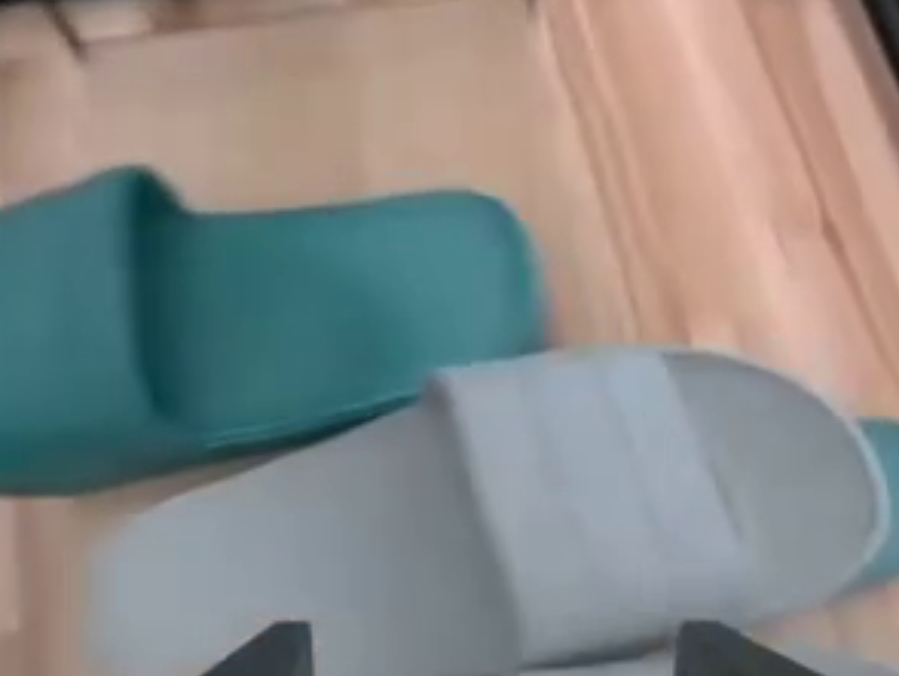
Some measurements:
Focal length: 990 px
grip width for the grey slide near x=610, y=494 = 0.093 m
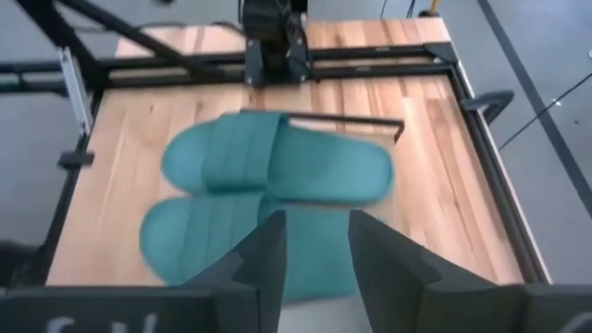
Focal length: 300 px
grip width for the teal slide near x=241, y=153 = 0.095 m
